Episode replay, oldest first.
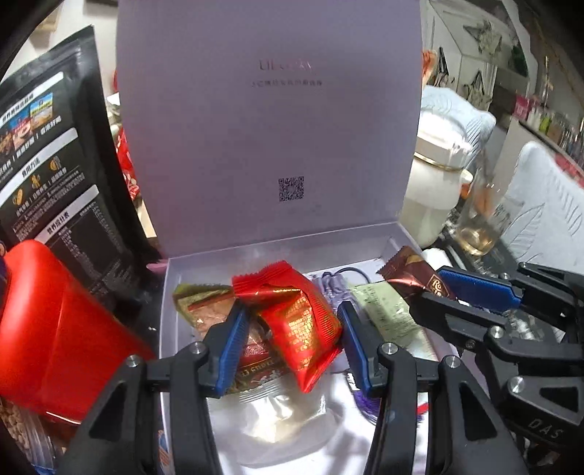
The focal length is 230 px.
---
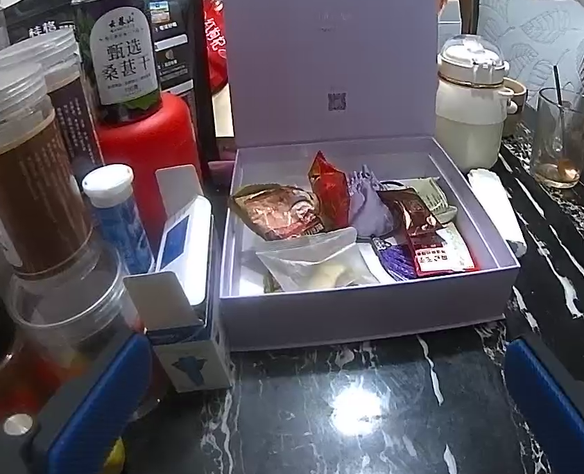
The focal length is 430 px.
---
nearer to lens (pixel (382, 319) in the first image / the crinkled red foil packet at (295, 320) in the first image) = crinkled red foil packet at (295, 320) in the first image
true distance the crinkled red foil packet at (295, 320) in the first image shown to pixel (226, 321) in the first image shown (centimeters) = 3.0
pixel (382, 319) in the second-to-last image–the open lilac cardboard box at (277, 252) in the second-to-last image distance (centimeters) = 10.9
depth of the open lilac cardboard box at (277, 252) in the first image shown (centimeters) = 19.5
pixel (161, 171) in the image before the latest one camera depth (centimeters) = 12.7
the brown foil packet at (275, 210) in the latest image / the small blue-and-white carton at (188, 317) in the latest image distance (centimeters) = 14.3
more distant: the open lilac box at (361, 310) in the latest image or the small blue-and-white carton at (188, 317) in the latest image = open lilac box
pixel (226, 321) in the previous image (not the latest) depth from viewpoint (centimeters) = 9.2
